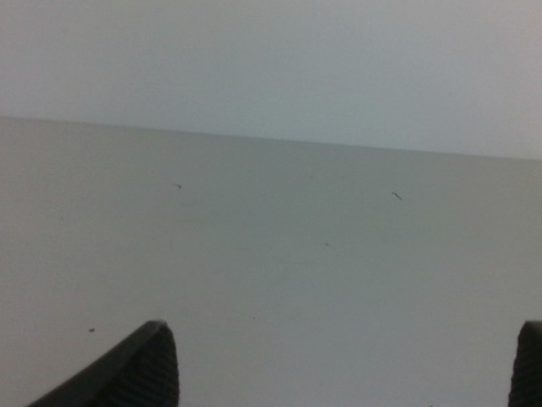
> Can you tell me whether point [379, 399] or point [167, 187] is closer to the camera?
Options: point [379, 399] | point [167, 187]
point [379, 399]
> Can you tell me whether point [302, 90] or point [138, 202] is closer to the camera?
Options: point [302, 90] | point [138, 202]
point [138, 202]
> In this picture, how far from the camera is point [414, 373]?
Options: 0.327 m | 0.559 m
0.327 m
